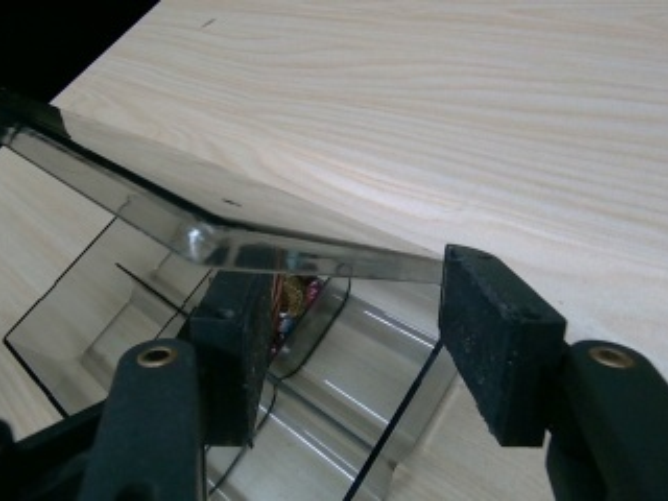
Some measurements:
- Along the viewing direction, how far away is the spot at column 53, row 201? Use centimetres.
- Around 34.4 cm.
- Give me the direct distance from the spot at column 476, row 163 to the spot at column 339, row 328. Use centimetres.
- Roughly 11.5 cm in a straight line.
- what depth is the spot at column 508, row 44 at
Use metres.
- 0.286 m.
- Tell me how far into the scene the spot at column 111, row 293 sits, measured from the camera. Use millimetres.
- 251 mm, roughly.
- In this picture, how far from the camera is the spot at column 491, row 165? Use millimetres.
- Somewhere near 240 mm.
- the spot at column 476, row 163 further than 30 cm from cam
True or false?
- False.
